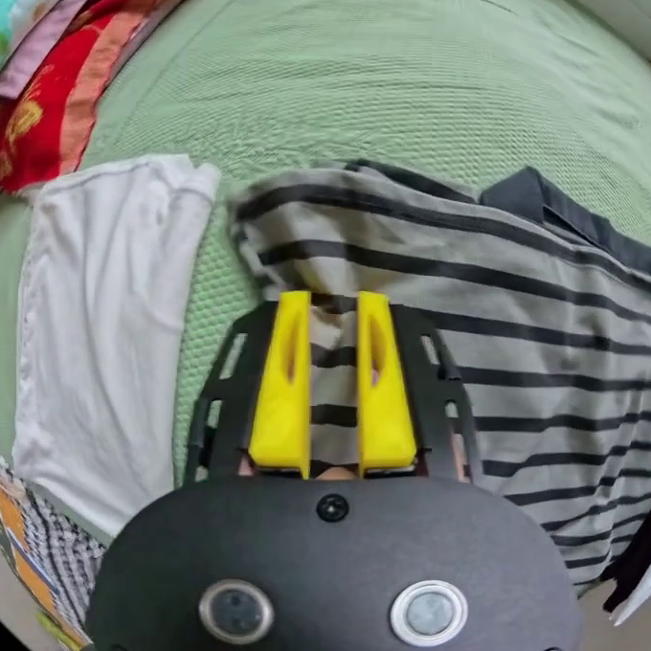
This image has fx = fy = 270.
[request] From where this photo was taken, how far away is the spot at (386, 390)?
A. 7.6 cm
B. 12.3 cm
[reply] A.
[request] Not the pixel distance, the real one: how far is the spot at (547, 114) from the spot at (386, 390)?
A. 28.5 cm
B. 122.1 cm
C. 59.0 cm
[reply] A.
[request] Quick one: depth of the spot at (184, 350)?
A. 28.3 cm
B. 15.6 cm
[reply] B.
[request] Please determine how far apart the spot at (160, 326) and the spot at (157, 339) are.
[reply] 0.8 cm
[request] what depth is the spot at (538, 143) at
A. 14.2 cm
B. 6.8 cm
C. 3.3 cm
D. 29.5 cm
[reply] A.
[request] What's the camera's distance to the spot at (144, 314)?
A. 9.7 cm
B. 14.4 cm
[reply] B.
